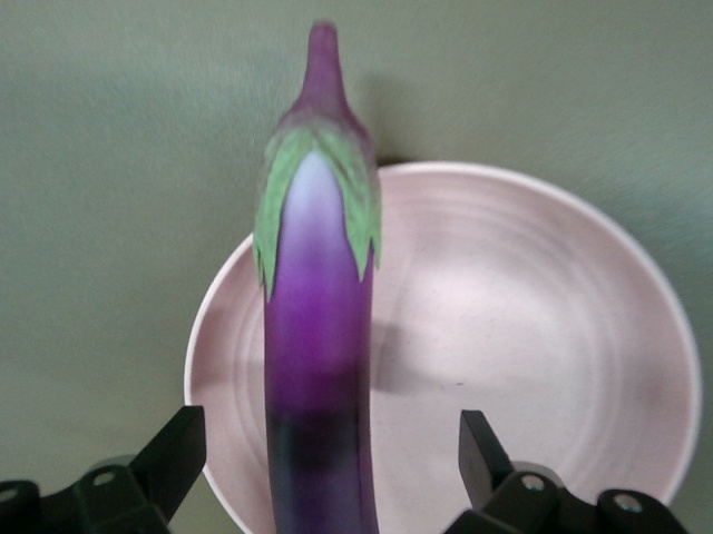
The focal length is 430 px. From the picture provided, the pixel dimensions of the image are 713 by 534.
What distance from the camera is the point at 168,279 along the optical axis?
0.639ft

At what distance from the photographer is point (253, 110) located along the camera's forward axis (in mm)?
172

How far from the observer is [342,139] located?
11.5 centimetres

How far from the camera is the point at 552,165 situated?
16.6cm

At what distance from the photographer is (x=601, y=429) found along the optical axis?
0.18 metres

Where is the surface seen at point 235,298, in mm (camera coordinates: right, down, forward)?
(-49, 11, 169)

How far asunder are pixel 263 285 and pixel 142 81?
110 mm

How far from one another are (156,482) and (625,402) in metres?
0.17

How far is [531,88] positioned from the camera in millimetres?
160

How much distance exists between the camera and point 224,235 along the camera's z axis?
187mm

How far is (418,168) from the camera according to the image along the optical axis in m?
0.14

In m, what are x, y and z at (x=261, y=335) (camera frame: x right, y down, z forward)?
(-0.042, 0.027, 0.184)

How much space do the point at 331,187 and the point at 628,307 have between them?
0.12 m

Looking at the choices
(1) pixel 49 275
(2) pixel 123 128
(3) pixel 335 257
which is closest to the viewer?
(3) pixel 335 257

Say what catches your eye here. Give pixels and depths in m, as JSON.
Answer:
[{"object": "eggplant", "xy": [318, 335], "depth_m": 0.125}]

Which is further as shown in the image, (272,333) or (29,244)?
(29,244)

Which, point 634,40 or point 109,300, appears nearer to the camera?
point 634,40

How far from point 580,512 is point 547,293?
0.291ft
